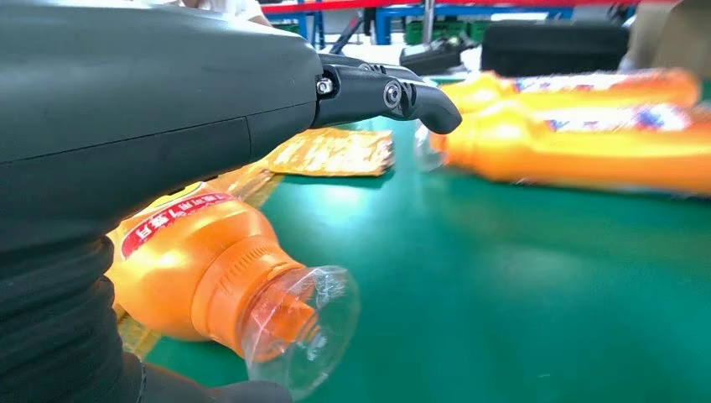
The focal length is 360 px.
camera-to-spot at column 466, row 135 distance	335 mm
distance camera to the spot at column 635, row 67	688 mm
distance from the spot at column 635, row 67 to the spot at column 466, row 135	594 mm
